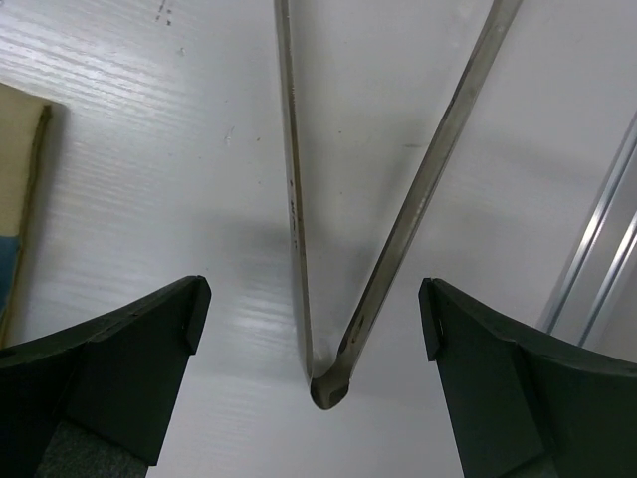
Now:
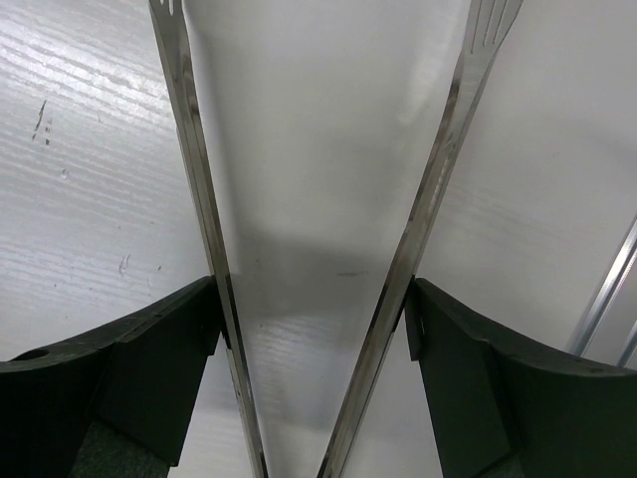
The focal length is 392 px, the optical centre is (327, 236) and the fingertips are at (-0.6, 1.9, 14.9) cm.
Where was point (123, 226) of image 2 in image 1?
[229, 100]
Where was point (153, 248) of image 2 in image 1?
[253, 121]
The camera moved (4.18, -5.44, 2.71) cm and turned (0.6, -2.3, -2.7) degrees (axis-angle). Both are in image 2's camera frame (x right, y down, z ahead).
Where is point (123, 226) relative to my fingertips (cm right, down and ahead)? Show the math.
Same point in image 1: (229, 100)
Lens distortion: small
Without the rotation = (229, 100) rotated by (-0.6, 2.3, 2.7) degrees = (252, 102)
Shift in x = 252 − 123 = 129 px
Pixels from centre = 252 − 327 = -75 px
Depth = (focal length × move right − pixels from centre × move ahead) / shift = (392 × 4.18 − (-75) × 2.71) / 129 = (1638.56 − (-203.25)) / 129 = 1841.81 / 129 = 14.3 cm
Right of the camera = (x − centre x) × depth / focal length = (123 − 327) × 14.3 / 392 = -7.4 cm
Down from the camera = (y − centre y) × depth / focal length = (226 − 236) × 14.3 / 392 = -0.4 cm
Offset = (right, down, depth) − fingertips = (-7.4, -0.4, 14.3) − (-0.6, 1.9, 14.9) = (-6.8, -2.3, -0.6) cm
Would the fingertips close on that exact spot? no
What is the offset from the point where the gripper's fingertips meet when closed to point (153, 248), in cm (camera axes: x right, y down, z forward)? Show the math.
Same point in image 1: (253, 121)
Lens distortion: small
Without the rotation = (253, 121) rotated by (-0.6, 2.3, 2.7) degrees = (275, 123)
Shift in y = 123 − 248 = -125 px
Pixels from centre = 123 − 236 = -113 px
Depth = (focal length × move down − pixels from centre × move ahead) / shift = (392 × (-5.44) − (-113) × 2.71) / (-125) = (-2132.48 − (-306.23)) / (-125) = -1826.25 / (-125) = 14.6 cm
Right of the camera = (x − centre x) × depth / focal length = (153 − 327) × 14.6 / 392 = -6.5 cm
Down from the camera = (y − centre y) × depth / focal length = (248 − 236) × 14.6 / 392 = 0.4 cm
Offset = (right, down, depth) − fingertips = (-6.5, 0.4, 14.6) − (-0.6, 1.9, 14.9) = (-5.9, -1.5, -0.3) cm
Would the fingertips close on that exact spot? no
